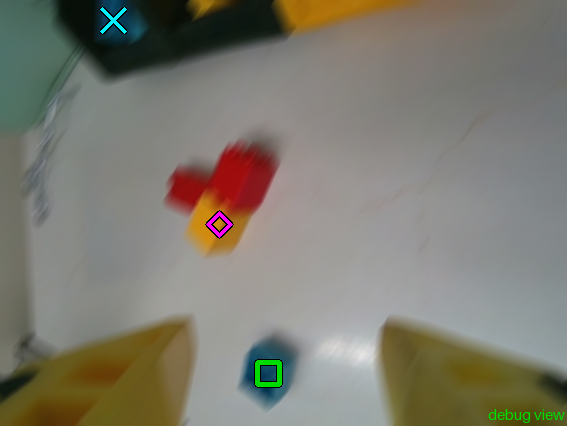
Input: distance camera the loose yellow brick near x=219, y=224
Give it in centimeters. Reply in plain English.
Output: It's roughly 27.0 centimetres from the lens.
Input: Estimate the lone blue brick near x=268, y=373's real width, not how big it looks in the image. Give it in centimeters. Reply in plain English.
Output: About 3.9 centimetres.
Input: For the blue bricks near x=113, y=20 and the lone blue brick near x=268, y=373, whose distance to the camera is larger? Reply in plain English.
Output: The blue bricks.
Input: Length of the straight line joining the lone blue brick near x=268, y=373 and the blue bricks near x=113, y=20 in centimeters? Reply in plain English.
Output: That's roughly 35.0 centimetres.
